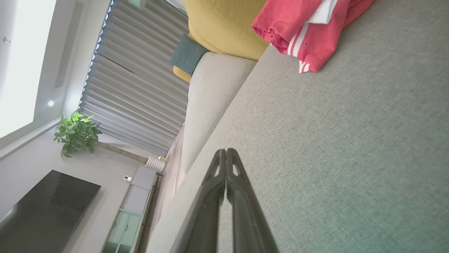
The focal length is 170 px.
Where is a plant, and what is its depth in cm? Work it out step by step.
Location: (75, 133)
Endpoints: (69, 117), (85, 151)
Apparent size = sqrt((85 - 69)^2 + (151 - 117)^2) = 38 px
True size ≈ 63.4 cm
Depth = focal length * true size / apparent size = 170 * 63.4 / 38 = 283.6 cm
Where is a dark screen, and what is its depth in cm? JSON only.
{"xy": [41, 211], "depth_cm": 191.7}
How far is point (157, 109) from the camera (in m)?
3.787
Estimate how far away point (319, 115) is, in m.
0.173
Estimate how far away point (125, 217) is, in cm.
222.1
